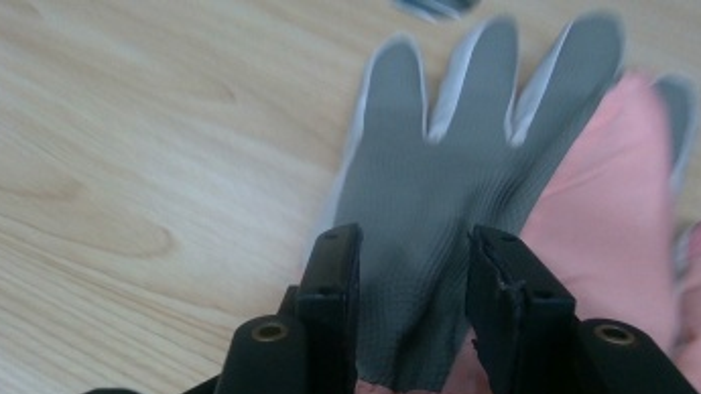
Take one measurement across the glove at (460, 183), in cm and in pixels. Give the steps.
Physical size: about 7.2 cm
Edges: (354, 123), (524, 219)
Apparent size = sqrt((524 - 354)^2 + (219 - 123)^2) = 195 px
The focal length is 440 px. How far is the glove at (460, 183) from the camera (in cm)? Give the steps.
Distance from the camera = focal length * physical size / apparent size = 440 * 7.2 / 195 = 16.2 cm
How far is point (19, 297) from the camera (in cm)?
14.1
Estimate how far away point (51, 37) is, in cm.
18.3
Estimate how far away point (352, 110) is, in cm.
17.5
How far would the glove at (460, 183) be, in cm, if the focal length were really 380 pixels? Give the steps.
Distance from the camera = focal length * physical size / apparent size = 380 * 7.2 / 195 = 14.0 cm
